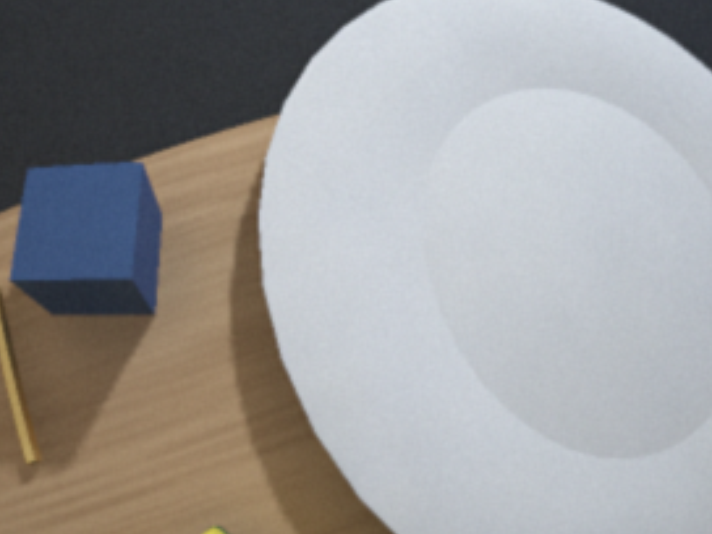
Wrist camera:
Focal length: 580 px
Could you figure out which of the plate at (545,289) and the cube at (90,242) is farther away? Answer: the plate
Can you tell how far point (244,176) is from the camera? Round it. Answer: 8 inches
Give me the depth of point (414,147). Round it. Answer: 8 inches
What's the distance to point (592,407) from the camera position? Round it. Answer: 7 inches
Depth-wise, point (616,255) or point (448,362): which comes first? Answer: point (448,362)
Can you measure the plate at (545,289) to the cube at (90,242)? Round it. Answer: 6 inches
